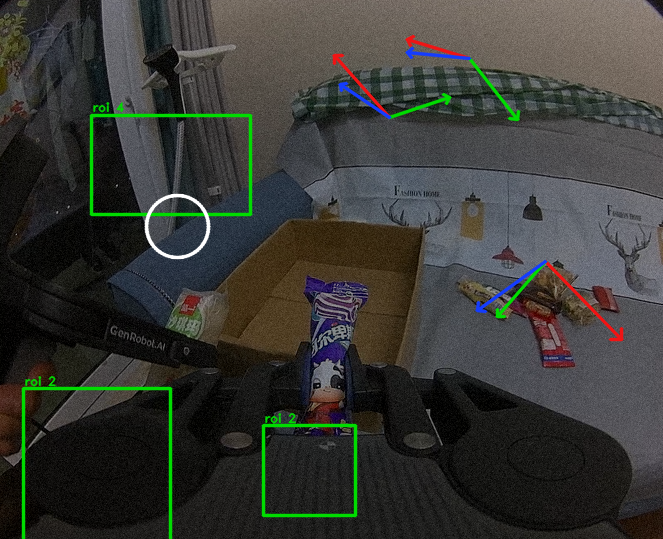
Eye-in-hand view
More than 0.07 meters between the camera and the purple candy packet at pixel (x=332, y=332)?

Yes

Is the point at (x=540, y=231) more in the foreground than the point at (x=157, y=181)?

Yes

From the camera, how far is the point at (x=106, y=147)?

Approx. 1.056 meters

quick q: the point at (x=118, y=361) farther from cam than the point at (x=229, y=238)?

Yes

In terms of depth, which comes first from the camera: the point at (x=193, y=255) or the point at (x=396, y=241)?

The point at (x=193, y=255)

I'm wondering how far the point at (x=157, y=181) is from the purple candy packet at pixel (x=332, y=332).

Approx. 1.246 meters

